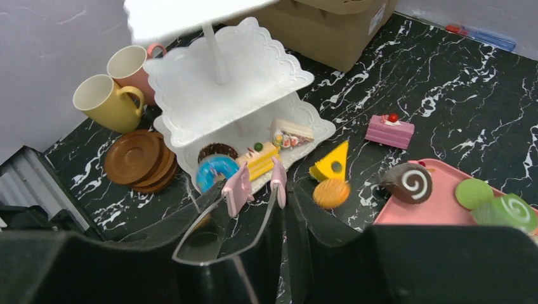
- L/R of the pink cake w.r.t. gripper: right
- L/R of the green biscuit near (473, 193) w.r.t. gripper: right
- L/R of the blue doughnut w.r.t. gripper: left
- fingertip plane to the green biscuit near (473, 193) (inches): 4.6
